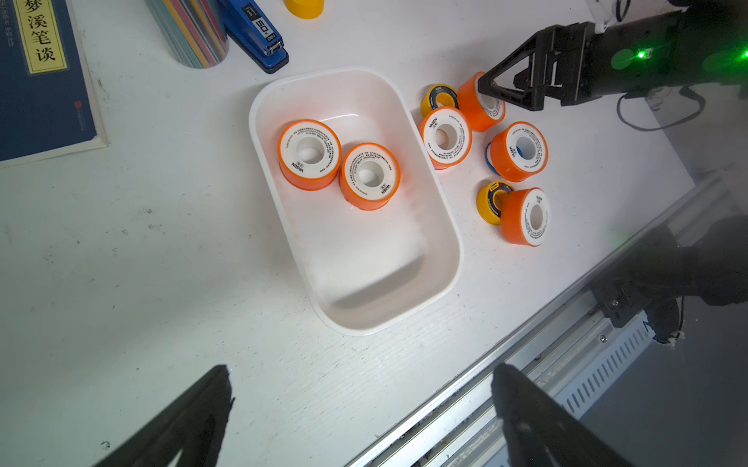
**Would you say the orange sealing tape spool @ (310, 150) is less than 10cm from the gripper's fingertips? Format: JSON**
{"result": false}

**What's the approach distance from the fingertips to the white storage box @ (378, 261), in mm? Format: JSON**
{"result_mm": 200}

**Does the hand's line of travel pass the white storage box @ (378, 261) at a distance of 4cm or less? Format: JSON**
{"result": false}

